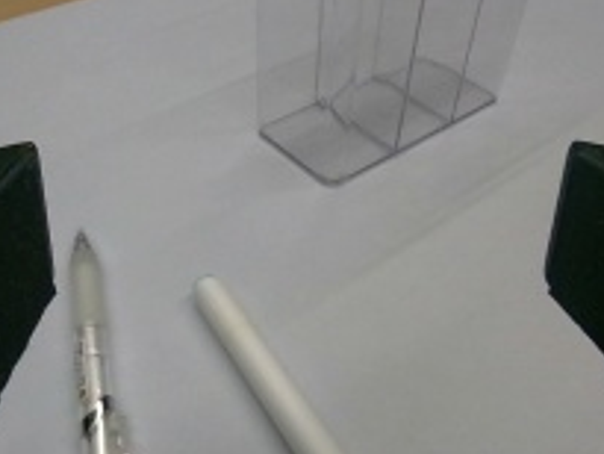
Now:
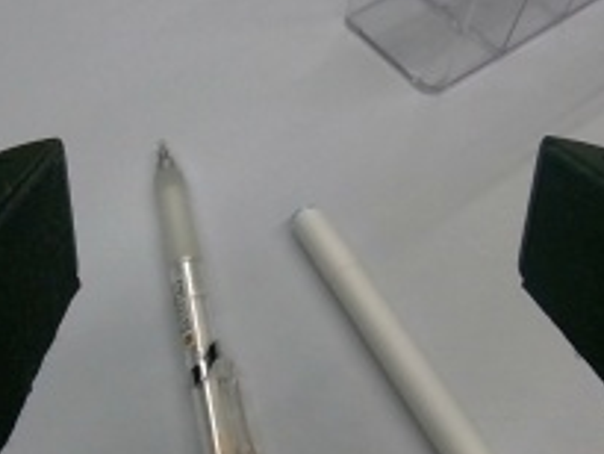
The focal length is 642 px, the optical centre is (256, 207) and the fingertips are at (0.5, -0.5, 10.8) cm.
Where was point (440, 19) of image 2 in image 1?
[339, 126]
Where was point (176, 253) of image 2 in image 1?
[82, 319]
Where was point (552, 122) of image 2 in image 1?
[443, 204]
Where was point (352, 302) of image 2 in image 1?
[243, 358]
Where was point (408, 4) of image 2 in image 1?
[313, 117]
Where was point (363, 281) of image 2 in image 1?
[254, 339]
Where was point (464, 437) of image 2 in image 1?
out of view
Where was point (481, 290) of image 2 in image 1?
[372, 350]
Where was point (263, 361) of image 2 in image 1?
[156, 418]
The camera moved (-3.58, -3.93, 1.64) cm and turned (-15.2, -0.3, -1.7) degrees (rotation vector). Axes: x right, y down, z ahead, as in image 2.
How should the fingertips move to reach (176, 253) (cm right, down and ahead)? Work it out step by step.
Same point in image 1: (82, 319)
Lens distortion: small
Corrected for the turn = (82, 319) rotated by (15.2, 0.3, 1.7) degrees = (87, 142)
Parallax in y = 142 − 253 = -111 px
Pixels from centre = 142 − 207 = -65 px
Depth = (focal length × move down − pixels from centre × move ahead) / parallax = (642 × (-3.93) − (-65) × 1.64) / (-111) = (-2523.06 − (-106.6)) / (-111) = -2416.46 / (-111) = 21.8 cm
Right of the camera = (x − centre x) × depth / focal length = (176 − 256) × 21.8 / 642 = -2.7 cm
Down from the camera = (y − centre y) × depth / focal length = (253 − 207) × 21.8 / 642 = 1.6 cm
Offset = (right, down, depth) − fingertips = (-2.7, 1.6, 21.8) − (0.5, -0.5, 10.8) = (-3.2, 2.1, 11.0) cm
Is that point where the fingertips would close? no
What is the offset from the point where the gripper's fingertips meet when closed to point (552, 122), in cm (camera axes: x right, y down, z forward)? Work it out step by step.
Same point in image 1: (443, 204)
Lens distortion: small
Corrected for the turn = (443, 204) rotated by (15.2, 0.3, 1.7) degrees = (456, 35)
Parallax in x = 456 − 552 = -96 px
Pixels from centre = 456 − 256 = 200 px
Depth = (focal length × move right − pixels from centre × move ahead) / parallax = (642 × (-3.58) − 200 × 1.64) / (-96) = (-2298.36 − 328) / (-96) = -2626.36 / (-96) = 27.4 cm
Right of the camera = (x − centre x) × depth / focal length = (552 − 256) × 27.4 / 642 = 12.6 cm
Down from the camera = (y − centre y) × depth / focal length = (122 − 207) × 27.4 / 642 = -3.6 cm
Offset = (right, down, depth) − fingertips = (12.6, -3.6, 27.4) − (0.5, -0.5, 10.8) = (12.1, -3.1, 16.6) cm
Is that point where the fingertips would close? no
